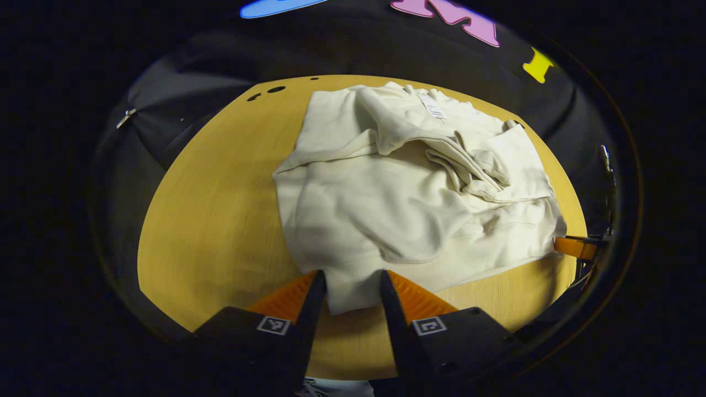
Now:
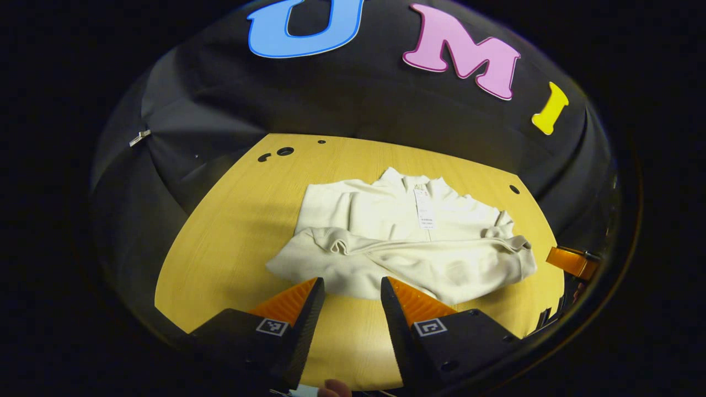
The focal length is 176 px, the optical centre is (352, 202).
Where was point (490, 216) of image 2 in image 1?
[495, 124]
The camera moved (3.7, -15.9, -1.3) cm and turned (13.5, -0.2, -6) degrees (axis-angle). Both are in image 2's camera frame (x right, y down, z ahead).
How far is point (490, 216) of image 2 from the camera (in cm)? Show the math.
Same point in image 1: (495, 124)
Lens distortion: too large to triangulate
Estimated depth ≈ 35.3 cm
